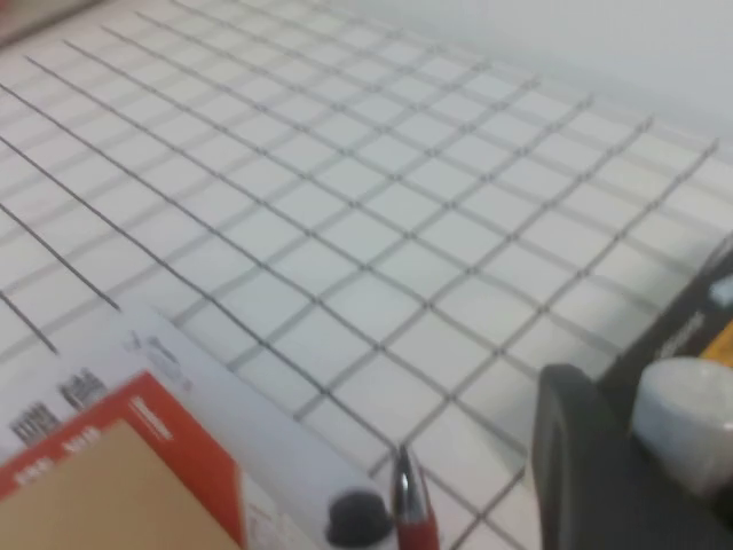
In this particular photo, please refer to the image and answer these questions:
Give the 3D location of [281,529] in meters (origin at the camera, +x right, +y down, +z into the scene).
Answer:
(-0.029, 0.096, 0.269)

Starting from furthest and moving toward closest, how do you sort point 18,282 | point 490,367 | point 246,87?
point 246,87, point 18,282, point 490,367

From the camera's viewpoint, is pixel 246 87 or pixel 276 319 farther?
pixel 246 87

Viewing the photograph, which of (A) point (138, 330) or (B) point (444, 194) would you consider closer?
(A) point (138, 330)

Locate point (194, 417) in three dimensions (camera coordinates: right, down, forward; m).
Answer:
(-0.072, 0.059, 0.305)

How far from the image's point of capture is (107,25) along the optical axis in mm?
705

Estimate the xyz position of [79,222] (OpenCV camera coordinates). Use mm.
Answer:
(-179, -39, 450)

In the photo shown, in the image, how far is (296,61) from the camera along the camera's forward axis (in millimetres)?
613

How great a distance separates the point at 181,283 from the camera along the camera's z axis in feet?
1.32

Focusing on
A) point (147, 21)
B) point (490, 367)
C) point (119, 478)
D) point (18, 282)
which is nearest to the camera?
point (119, 478)

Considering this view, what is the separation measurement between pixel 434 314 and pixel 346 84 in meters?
0.28

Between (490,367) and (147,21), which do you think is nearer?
(490,367)

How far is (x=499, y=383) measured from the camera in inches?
13.12

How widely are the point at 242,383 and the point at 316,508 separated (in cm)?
7.9

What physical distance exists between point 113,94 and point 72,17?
205mm

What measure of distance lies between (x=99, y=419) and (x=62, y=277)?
0.13 m

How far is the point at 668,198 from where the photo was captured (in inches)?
17.01

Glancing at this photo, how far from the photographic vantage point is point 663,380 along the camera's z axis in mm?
113

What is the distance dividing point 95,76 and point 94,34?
0.10 metres

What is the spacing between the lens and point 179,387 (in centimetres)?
33.6

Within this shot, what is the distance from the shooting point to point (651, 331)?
13.21 inches

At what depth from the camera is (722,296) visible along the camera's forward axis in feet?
1.13

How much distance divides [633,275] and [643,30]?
0.20 metres
